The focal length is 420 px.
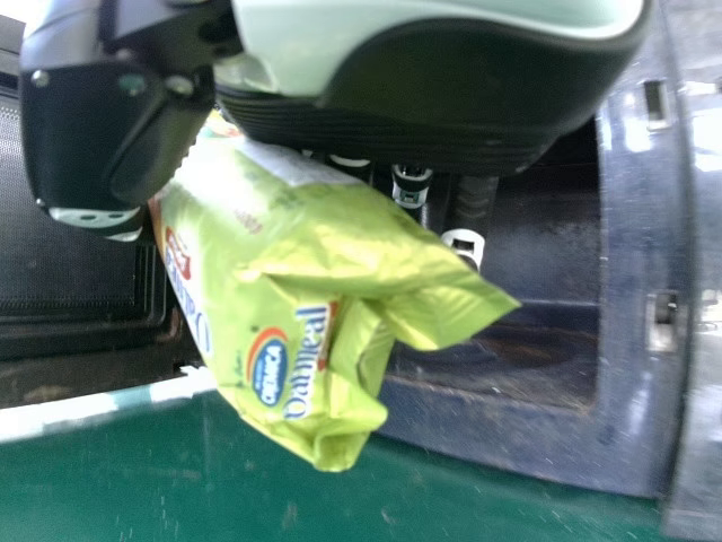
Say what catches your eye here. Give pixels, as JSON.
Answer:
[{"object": "packet", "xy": [300, 283]}]

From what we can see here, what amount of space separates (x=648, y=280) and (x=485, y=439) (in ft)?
0.33

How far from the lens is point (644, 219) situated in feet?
0.46

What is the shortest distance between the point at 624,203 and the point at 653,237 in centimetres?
1.8

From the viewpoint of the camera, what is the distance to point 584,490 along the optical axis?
0.15 metres

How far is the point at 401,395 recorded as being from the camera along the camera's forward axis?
213mm

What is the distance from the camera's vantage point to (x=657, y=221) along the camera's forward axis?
0.450 feet

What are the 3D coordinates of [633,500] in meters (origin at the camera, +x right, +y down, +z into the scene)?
(0.100, 0.098, 0.142)

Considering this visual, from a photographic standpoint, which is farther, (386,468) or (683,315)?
(386,468)

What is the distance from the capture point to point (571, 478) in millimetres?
158

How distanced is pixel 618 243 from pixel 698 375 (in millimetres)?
58

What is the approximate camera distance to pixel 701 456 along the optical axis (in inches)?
4.35

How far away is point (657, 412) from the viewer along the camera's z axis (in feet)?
0.45

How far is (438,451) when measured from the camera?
0.644 feet

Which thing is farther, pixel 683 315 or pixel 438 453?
pixel 438 453

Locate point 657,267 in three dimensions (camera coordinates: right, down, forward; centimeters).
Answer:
(9.7, 0.1, 13.7)
